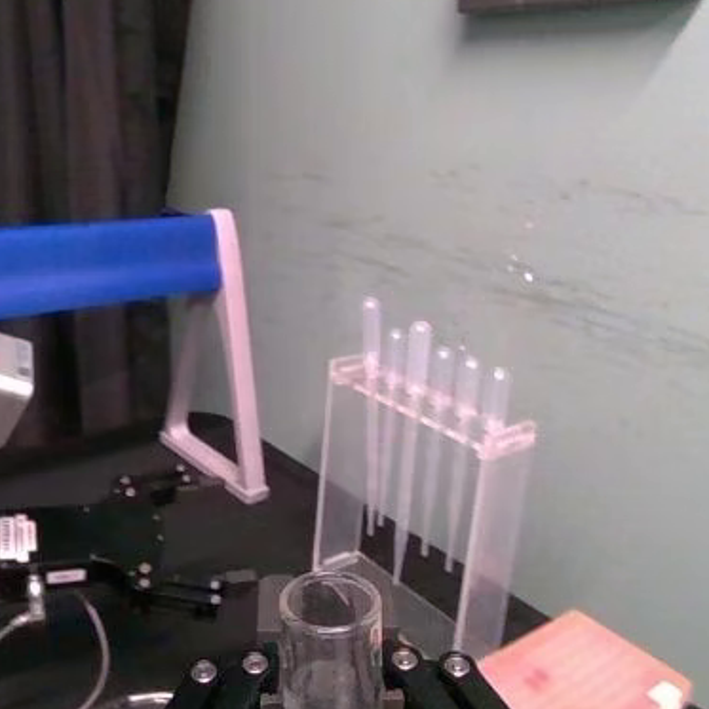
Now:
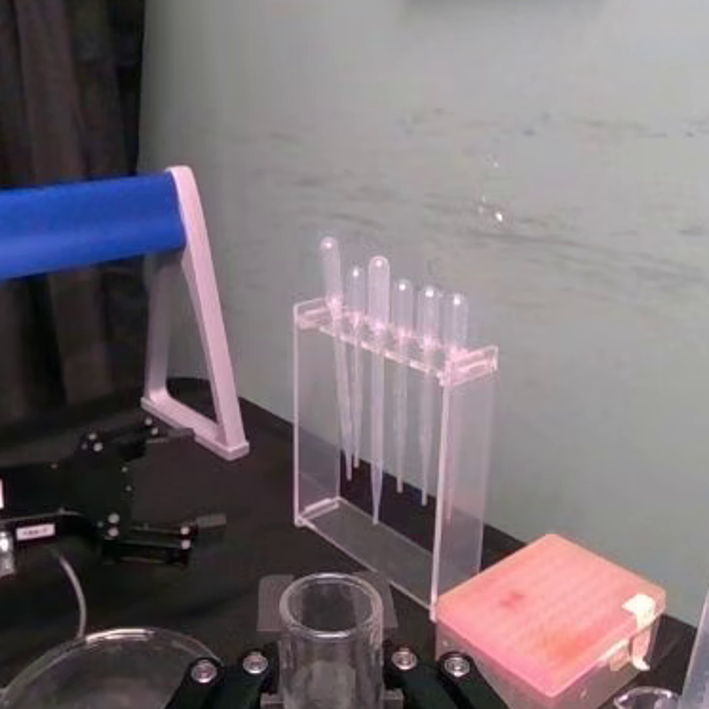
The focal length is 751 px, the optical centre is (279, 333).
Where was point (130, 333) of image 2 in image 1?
[151, 363]
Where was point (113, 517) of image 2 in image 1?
[144, 567]
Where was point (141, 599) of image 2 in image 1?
[163, 646]
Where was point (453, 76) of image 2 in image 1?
[491, 135]
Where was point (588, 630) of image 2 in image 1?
out of view
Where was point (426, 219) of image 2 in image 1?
[454, 272]
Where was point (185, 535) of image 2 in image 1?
[214, 589]
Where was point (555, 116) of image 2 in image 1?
[593, 184]
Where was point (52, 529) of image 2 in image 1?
[82, 575]
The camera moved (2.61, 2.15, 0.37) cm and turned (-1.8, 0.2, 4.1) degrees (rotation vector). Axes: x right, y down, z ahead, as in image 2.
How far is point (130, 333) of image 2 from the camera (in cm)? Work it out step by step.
In image 1: (151, 363)
Lens distortion: small
With the camera's turn undone = (151, 363) rotated by (1.8, -0.2, -4.1) degrees = (150, 349)
Shift in x = 150 - 130 = 20 px
Pixels from centre = 150 - 279 = -129 px
Depth = (focal length * move right - pixels from centre * move ahead) / shift = (751 * 2.61 - (-129) * 0.37) / 20 = (1960.11 - (-47.73)) / 20 = 2007.84 / 20 = 100.4 cm
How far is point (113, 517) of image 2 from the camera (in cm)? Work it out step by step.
In image 1: (144, 567)
Lens distortion: small
With the camera's turn undone = (144, 567) rotated by (1.8, -0.2, -4.1) degrees = (159, 551)
Shift in x = 159 - 113 = 46 px
Pixels from centre = 159 - 279 = -120 px
Depth = (focal length * move right - pixels from centre * move ahead) / shift = (751 * 2.61 - (-120) * 0.37) / 46 = (1960.11 - (-44.4)) / 46 = 2004.51 / 46 = 43.6 cm
